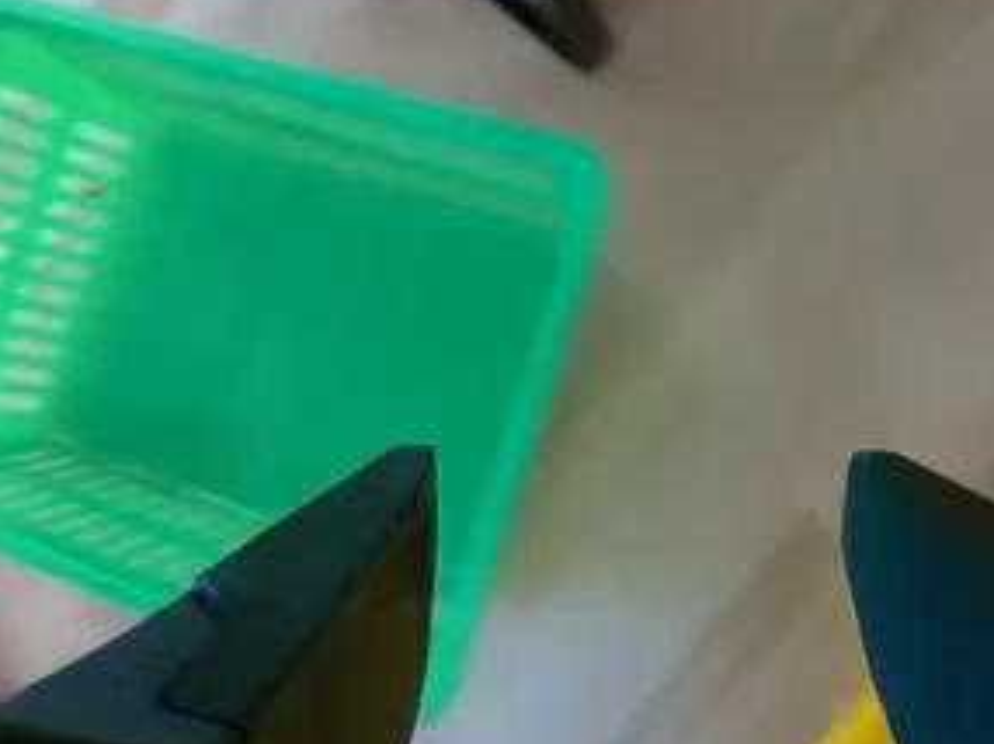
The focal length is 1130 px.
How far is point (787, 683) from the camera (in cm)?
24.6
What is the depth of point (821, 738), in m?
0.243
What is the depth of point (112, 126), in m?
0.285
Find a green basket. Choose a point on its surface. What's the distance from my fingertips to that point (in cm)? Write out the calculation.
Where the fingertips would meet: at (665, 505), depth ≈ 11.0 cm
Green basket: at (210, 335), depth ≈ 28.6 cm
Ahead = object depth − fingertip depth = 28.6 − 11.0 = 17.6 cm
Right of the fingertips ≈ -9.9 cm
Down from the fingertips ≈ -1.2 cm
Distance = √(ahead² + right² + down²) = √(17.6² + (-9.9)² + (-1.2)²) = 20.2 cm
